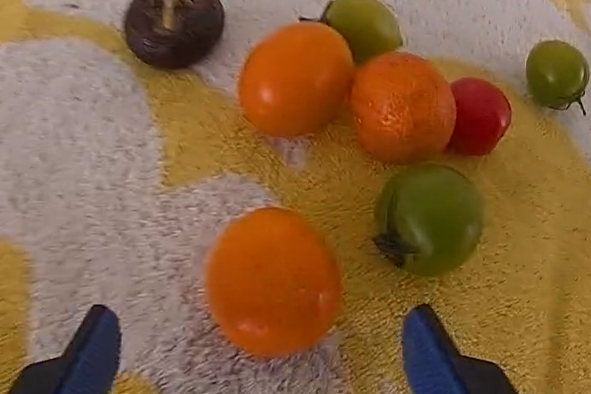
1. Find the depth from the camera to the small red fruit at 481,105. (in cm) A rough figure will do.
That's 17 cm.
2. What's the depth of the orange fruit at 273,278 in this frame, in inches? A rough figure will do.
The camera is 5 in from the orange fruit at 273,278.
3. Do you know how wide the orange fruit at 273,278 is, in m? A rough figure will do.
About 0.04 m, judging by the image.
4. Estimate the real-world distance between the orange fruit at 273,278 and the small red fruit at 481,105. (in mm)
It comes to 101 mm.
